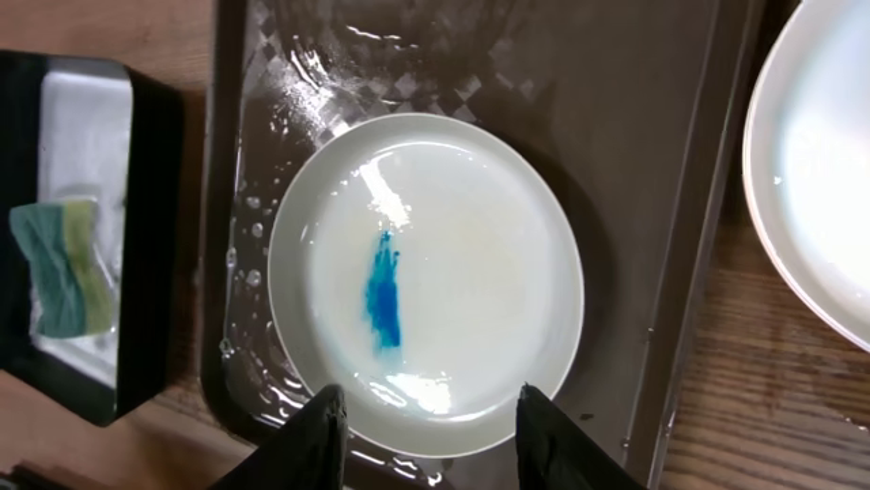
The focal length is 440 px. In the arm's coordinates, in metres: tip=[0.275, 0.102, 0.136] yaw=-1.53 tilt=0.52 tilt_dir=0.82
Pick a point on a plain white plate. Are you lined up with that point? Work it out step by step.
Plain white plate: pixel (816, 164)
Spot straight below the gripper: (536, 293)
Gap right in the picture ~ 0.113 m
Gap up in the picture ~ 0.061 m
Picture right, in the arm's axes = (cos(yaw), sin(yaw)) = (cos(-1.53), sin(-1.53)) = (0.041, -0.999)
Picture up, in the arm's axes = (-sin(yaw), cos(yaw)) = (0.999, 0.041)
Move = gap right * picture right + gap up * picture up = 0.113 * (0.041, -0.999) + 0.061 * (0.999, 0.041) = (0.066, -0.110) m
Goal = tip + move = (0.275, 0.102) + (0.066, -0.110) = (0.341, -0.008) m
Distance to move = sqrt(0.066**2 + (-0.110)**2) = 0.128 m
Lined up (within 0.02 m)? 0.128 >= 0.02, so no
